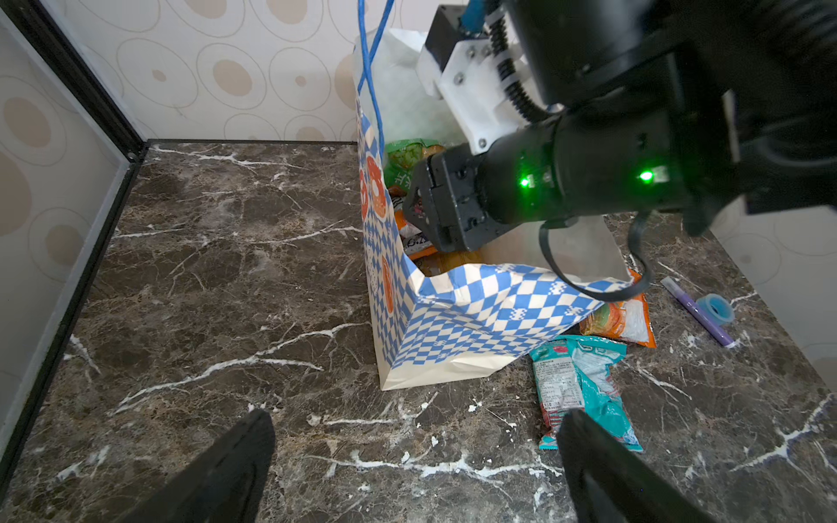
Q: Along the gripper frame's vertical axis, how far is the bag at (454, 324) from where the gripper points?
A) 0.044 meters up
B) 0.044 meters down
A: B)
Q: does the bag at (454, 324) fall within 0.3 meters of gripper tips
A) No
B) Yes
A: B)
